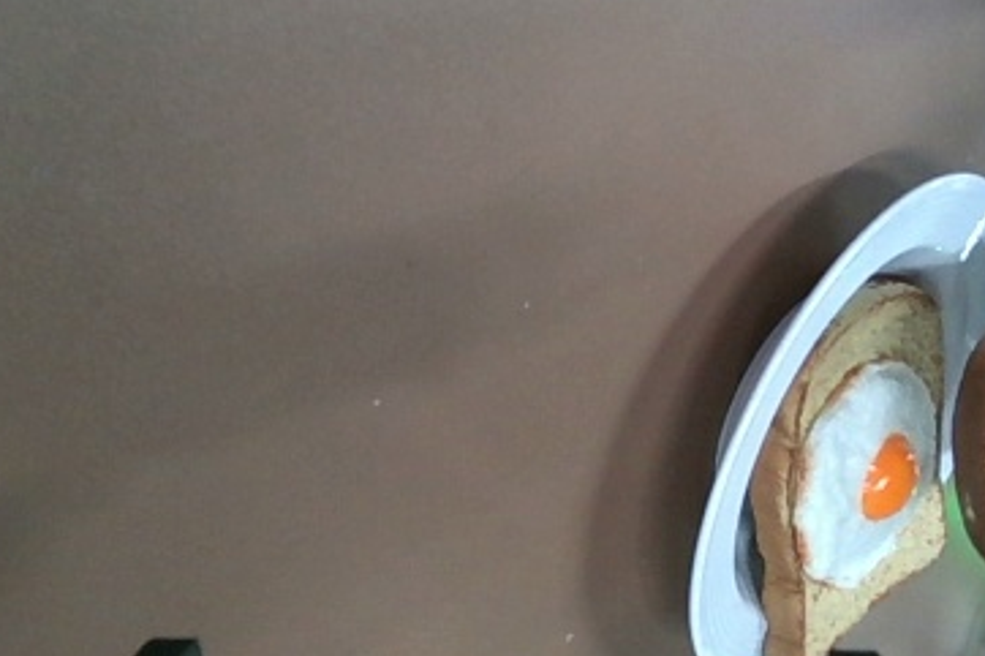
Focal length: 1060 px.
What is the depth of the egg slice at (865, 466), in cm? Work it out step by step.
Real size ≈ 8.9 cm
Edge pixels: (805, 567), (919, 378)
Apparent size = √((919 − 805)² + (567 − 378)²) = 221 px
Distance = focal length × real size / apparent size = 1060 × 8.9 / 221 = 42.7 cm
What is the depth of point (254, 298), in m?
0.220
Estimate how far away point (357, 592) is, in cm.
27.7
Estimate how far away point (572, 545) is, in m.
0.345
